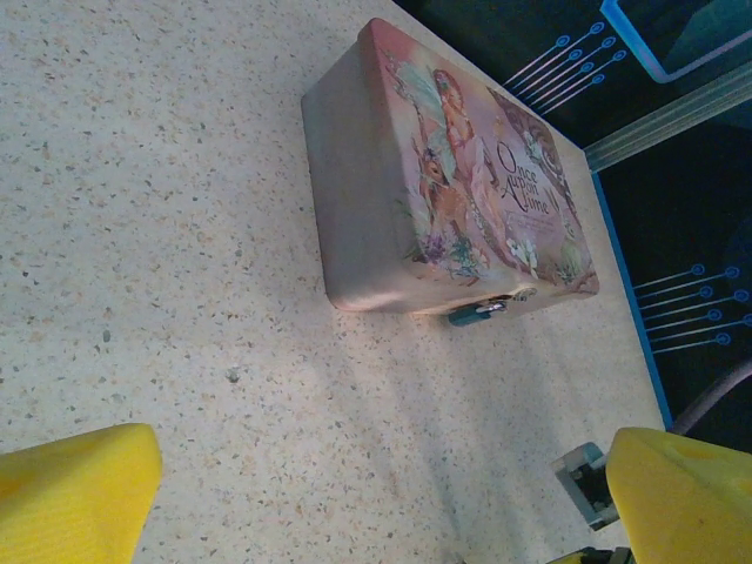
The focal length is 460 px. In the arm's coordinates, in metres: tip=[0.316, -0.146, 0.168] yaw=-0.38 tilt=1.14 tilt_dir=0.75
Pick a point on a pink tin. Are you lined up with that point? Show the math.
Pink tin: pixel (445, 178)
Where the gripper would land if lowered straight down: (135, 483)
Error right in the picture ≈ 0.114 m
Error up in the picture ≈ 0.179 m
Picture right, in the arm's axes = (cos(yaw), sin(yaw)) = (cos(-0.38), sin(-0.38)) = (0.929, -0.371)
Picture up, in the arm's axes = (-sin(yaw), cos(yaw)) = (0.371, 0.929)
Move = error right × picture right + error up × picture up = 0.114 × (0.929, -0.371) + 0.179 × (0.371, 0.929) = (0.172, 0.124) m
Goal = tip + move = (0.316, -0.146) + (0.172, 0.124) = (0.488, -0.022) m
Distance to move = √(0.172² + 0.124²) = 0.212 m
Lined up (within 0.02 m)? 0.212 ≥ 0.02, so no
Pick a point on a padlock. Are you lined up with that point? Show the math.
Padlock: pixel (476, 314)
Where the gripper would land if lowered straight down: (135, 483)
Error right in the picture ≈ 0.203 m
Error up in the picture ≈ 0.128 m
Picture right, in the arm's axes = (cos(yaw), sin(yaw)) = (cos(-0.38), sin(-0.38)) = (0.929, -0.371)
Picture up, in the arm's axes = (-sin(yaw), cos(yaw)) = (0.371, 0.929)
Move = error right × picture right + error up × picture up = 0.203 × (0.929, -0.371) + 0.128 × (0.371, 0.929) = (0.236, 0.044) m
Goal = tip + move = (0.316, -0.146) + (0.236, 0.044) = (0.552, -0.102) m
Distance to move = √(0.236² + 0.044²) = 0.240 m
Lined up (within 0.02 m)? 0.240 ≥ 0.02, so no
